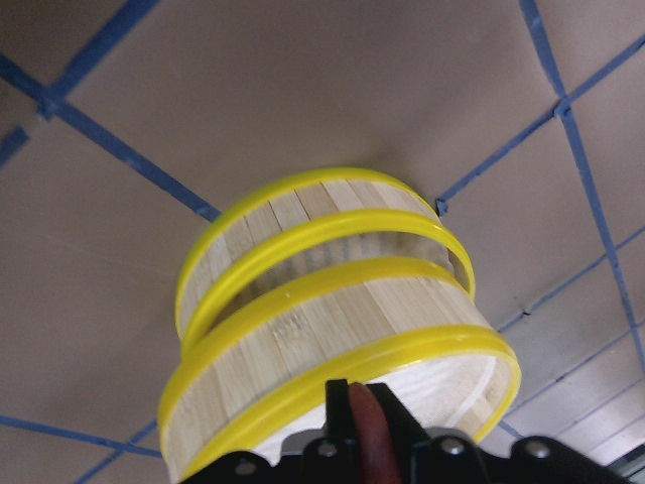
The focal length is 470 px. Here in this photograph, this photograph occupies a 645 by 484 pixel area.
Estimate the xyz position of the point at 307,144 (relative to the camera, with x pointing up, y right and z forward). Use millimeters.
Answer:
(63, -11, 299)

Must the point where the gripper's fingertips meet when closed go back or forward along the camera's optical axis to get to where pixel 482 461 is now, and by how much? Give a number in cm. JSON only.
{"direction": "back", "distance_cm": 5.4}

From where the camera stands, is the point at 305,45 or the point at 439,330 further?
the point at 305,45

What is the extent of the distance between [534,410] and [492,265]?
407mm

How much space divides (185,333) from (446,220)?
225mm

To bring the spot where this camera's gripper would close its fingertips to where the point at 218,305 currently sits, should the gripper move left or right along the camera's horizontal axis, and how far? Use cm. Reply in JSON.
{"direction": "left", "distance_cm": 7.5}

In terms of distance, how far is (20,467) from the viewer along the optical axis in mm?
397

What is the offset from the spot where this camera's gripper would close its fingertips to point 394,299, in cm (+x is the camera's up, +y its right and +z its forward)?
(2.9, 2.3, 7.7)

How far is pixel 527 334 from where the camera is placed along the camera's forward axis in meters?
0.565

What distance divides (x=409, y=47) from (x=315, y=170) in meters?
0.095

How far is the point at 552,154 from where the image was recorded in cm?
38.4

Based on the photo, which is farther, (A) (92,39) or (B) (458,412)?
(B) (458,412)

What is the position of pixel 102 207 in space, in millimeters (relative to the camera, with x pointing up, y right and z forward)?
(22, -132, 278)

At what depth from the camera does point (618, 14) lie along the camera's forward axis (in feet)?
1.049

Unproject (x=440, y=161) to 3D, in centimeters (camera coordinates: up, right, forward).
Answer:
(6.1, 8.6, 34.7)

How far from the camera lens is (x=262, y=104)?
10.73 inches

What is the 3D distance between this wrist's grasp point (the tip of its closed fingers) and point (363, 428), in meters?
0.037

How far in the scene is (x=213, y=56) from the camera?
0.247 metres

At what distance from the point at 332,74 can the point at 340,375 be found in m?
0.173

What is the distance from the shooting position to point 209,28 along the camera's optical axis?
0.238 m

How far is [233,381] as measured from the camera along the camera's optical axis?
0.219 meters

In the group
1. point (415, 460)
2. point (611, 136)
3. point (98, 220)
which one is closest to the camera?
point (415, 460)

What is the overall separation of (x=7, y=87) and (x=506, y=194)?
0.351 meters

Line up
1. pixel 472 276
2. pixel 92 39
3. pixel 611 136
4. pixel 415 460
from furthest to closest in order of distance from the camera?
pixel 611 136
pixel 472 276
pixel 92 39
pixel 415 460

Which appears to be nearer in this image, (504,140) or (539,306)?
(504,140)

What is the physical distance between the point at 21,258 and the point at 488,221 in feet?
1.149

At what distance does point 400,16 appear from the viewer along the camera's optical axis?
0.269 metres
